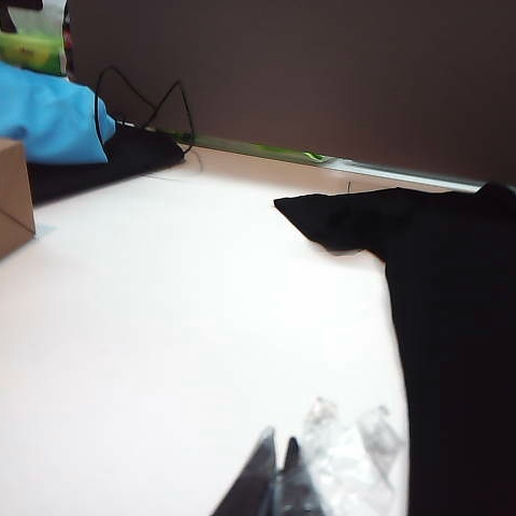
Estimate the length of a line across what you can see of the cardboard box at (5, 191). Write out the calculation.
Physical size ≈ 9.9 cm
Edge pixels: (5, 139), (5, 256)
Size in the image = 256 - 139 = 117 px
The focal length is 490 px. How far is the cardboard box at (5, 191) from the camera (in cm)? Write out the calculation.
Depth = focal length × physical size / size in the image = 490 × 9.9 / 117 = 41.5 cm
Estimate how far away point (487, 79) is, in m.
0.650
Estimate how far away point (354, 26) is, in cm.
63.3
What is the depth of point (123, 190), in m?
0.578
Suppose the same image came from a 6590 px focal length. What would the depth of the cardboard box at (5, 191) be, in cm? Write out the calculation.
Depth = focal length × physical size / size in the image = 6590 × 9.9 / 117 = 557.6 cm
